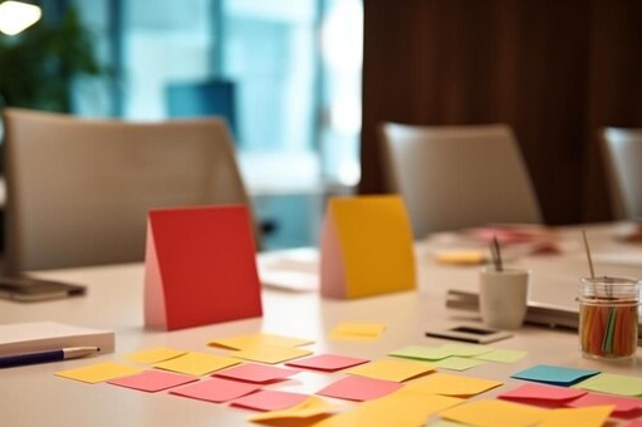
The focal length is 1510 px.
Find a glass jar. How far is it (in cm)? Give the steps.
Location: (608, 317)
Endpoints: (606, 357), (612, 276)
Size in the image = sqrt((612 - 606)^2 + (357 - 276)^2) = 81 px
Actual size: about 7.5 cm
Depth = focal length * actual size / size in the image = 1510 * 7.5 / 81 = 139.8 cm
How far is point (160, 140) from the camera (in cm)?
233.7
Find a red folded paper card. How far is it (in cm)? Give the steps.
Location: (200, 266)
Endpoints: (185, 327), (216, 206)
Size in the image = sqrt((216 - 185)^2 + (327 - 206)^2) = 125 px
Actual size: about 13.0 cm
Depth = focal length * actual size / size in the image = 1510 * 13.0 / 125 = 157.0 cm
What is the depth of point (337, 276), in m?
1.741
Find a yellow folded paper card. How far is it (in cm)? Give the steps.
Location: (366, 248)
Endpoints: (357, 297), (376, 196)
Size in the image = sqrt((376 - 357)^2 + (297 - 196)^2) = 103 px
Actual size: about 12.1 cm
Depth = focal length * actual size / size in the image = 1510 * 12.1 / 103 = 177.4 cm
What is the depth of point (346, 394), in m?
1.243
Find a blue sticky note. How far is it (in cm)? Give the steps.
Location: (554, 374)
Endpoints: (513, 374), (598, 373)
Size in the image = sqrt((598 - 513)^2 + (374 - 373)^2) = 85 px
Actual size: about 7.4 cm
Depth = focal length * actual size / size in the image = 1510 * 7.4 / 85 = 131.5 cm
